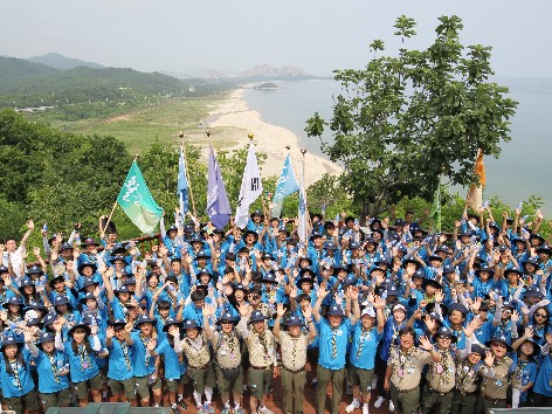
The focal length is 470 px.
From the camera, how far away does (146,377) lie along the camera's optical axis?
704cm

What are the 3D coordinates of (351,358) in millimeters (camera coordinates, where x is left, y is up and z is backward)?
(-1131, -2270, -7044)

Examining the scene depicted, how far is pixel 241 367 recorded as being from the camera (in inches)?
283

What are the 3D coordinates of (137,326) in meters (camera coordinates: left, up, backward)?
(2.06, -1.78, -6.99)

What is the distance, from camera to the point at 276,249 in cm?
1016

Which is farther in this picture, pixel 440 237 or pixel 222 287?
pixel 440 237

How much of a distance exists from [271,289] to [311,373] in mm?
1681

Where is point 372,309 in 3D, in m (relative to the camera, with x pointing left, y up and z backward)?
(-1.47, -1.56, -7.17)

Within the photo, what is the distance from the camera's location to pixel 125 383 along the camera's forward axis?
6.97 m

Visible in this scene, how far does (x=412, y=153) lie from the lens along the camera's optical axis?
1130 cm

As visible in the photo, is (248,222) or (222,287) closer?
(222,287)

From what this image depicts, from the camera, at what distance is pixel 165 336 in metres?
7.13

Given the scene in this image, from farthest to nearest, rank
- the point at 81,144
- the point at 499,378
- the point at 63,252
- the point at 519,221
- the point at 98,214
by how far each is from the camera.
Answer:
the point at 81,144
the point at 98,214
the point at 519,221
the point at 63,252
the point at 499,378

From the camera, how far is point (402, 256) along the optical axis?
932 cm

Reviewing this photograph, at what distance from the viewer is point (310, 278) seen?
7813mm

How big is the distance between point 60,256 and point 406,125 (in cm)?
842

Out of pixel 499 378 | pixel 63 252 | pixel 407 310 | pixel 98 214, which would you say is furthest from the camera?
pixel 98 214

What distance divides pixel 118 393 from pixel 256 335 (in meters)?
2.30

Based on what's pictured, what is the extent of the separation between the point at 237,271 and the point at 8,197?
27.4 m

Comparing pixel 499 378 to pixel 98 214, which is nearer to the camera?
pixel 499 378

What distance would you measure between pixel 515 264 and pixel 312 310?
161 inches

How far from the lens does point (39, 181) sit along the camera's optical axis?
31.2 metres

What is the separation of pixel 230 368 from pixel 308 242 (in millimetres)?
3820
